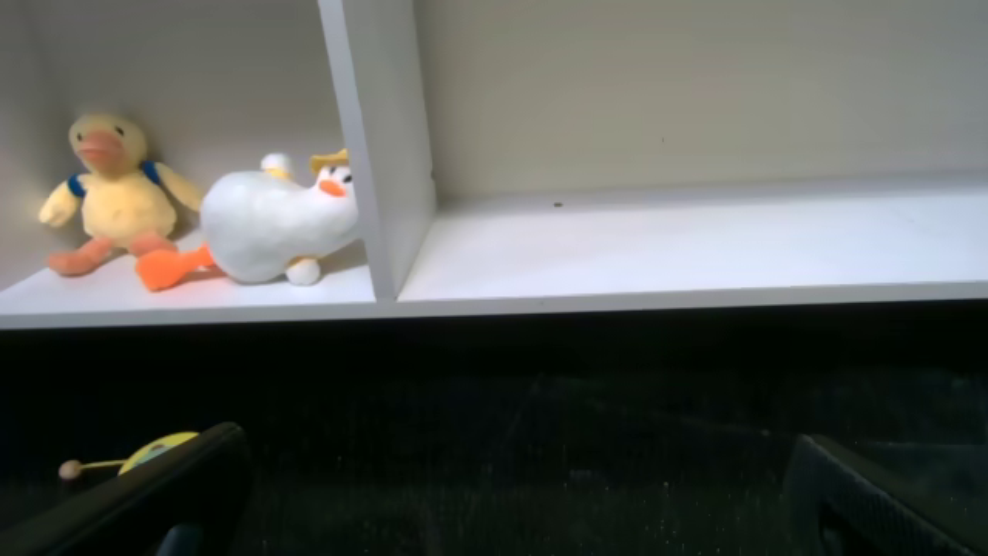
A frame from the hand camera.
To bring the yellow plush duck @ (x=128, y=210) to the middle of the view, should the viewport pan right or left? left
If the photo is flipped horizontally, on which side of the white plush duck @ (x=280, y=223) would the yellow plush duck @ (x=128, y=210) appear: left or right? right
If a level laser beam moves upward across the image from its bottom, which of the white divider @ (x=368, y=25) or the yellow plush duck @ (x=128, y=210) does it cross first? the yellow plush duck
